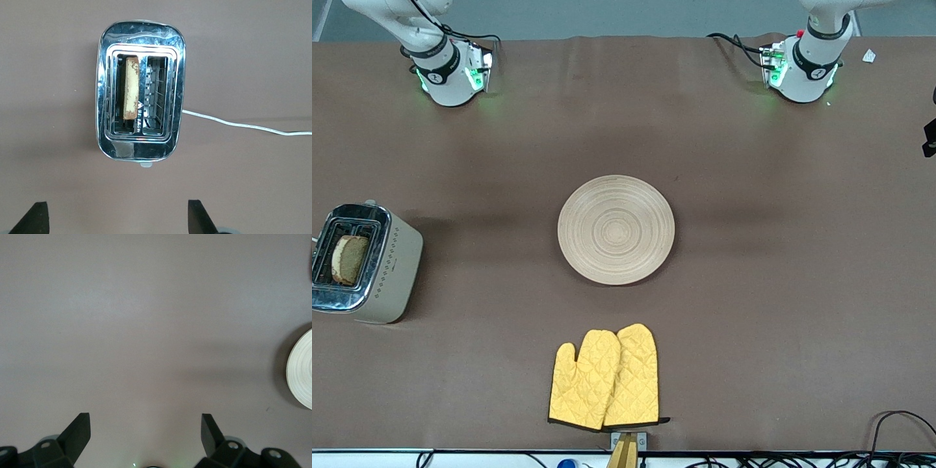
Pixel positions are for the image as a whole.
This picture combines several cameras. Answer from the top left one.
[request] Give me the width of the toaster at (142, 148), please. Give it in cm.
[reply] about 15.5 centimetres
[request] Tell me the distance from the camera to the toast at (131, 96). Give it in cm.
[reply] about 38.8 centimetres
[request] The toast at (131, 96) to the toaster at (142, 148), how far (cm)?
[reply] about 10.3 centimetres
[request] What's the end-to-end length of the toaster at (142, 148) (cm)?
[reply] about 24.8 centimetres
